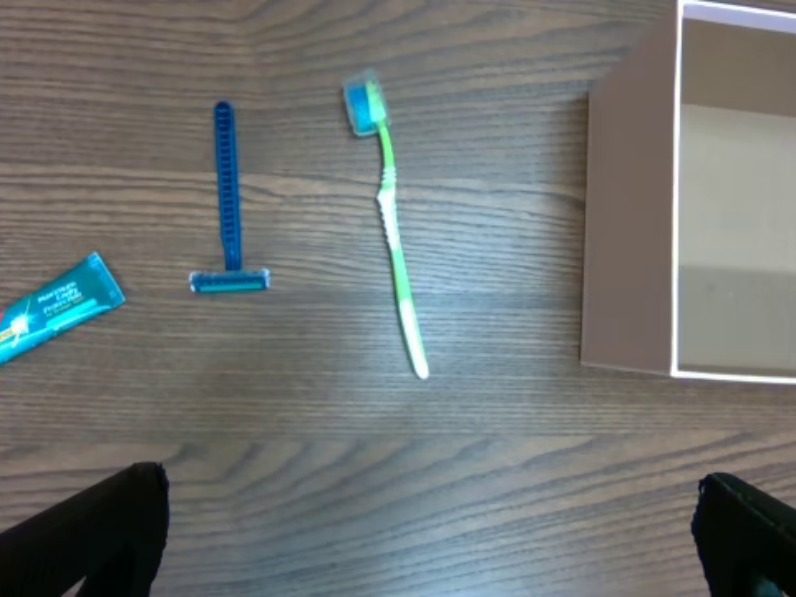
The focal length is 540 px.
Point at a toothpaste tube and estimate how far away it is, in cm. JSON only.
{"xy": [80, 296], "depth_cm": 29.7}
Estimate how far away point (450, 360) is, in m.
0.34
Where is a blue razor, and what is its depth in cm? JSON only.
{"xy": [236, 281], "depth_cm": 30.6}
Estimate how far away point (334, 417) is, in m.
0.32
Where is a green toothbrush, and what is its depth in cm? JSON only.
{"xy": [364, 100], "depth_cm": 32.6}
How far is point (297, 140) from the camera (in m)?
0.33
